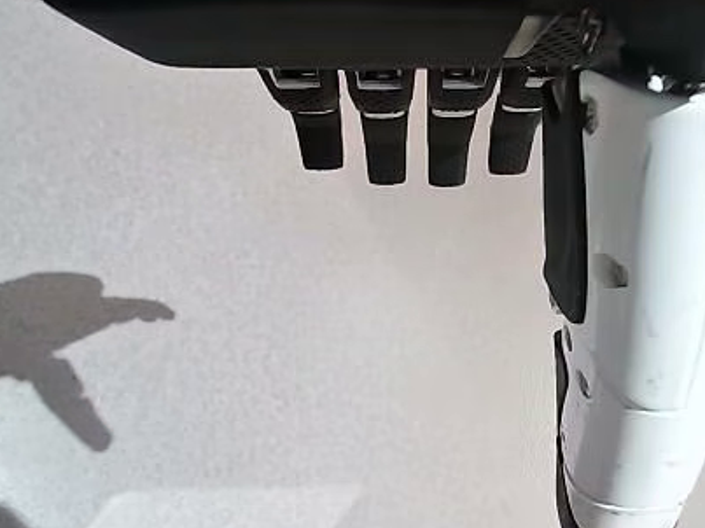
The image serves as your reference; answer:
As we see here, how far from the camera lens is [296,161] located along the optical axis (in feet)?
2.78

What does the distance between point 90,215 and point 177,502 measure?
0.31 m

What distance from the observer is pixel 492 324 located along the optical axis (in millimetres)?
986

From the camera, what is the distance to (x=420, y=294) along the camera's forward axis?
0.91 meters

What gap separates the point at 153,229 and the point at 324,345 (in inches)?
10.21

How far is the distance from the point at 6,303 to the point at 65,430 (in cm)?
13.2

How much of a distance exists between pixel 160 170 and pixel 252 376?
0.27m

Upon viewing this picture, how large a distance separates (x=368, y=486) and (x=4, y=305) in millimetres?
456

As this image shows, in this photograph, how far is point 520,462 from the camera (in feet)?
3.01

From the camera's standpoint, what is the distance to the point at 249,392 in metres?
0.70

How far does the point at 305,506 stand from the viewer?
27.53 inches

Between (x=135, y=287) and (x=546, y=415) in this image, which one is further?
(x=546, y=415)

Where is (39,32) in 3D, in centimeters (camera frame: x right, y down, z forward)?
(-35.0, -26.3, 67.4)

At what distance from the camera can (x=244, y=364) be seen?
0.71 metres

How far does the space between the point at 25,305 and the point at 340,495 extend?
407 millimetres

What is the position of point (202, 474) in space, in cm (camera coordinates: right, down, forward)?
(-15.4, 22.0, 64.6)

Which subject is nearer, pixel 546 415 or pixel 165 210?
pixel 165 210

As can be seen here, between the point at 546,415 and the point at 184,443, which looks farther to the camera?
the point at 546,415

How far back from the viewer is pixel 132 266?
663mm

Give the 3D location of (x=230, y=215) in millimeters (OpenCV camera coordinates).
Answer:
(-154, -63, 754)

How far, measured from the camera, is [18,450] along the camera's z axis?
0.56 metres
